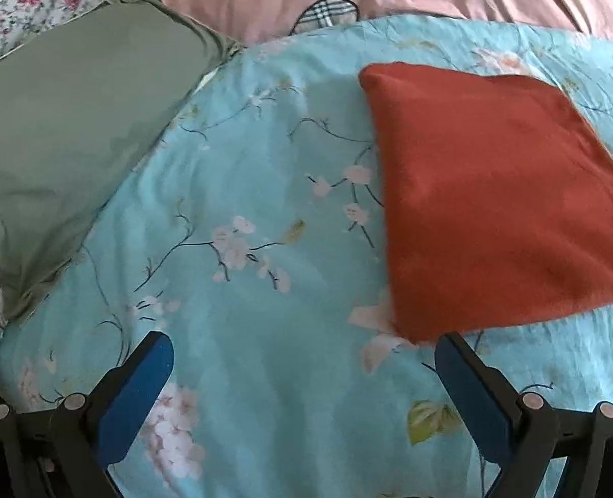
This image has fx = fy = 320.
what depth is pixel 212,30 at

Around 0.510 meters

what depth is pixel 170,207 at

Around 0.320 meters

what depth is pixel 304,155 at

Around 0.311 meters

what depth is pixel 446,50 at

Around 0.373 meters

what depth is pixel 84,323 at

Around 0.246 meters

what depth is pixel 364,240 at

Around 0.232 meters

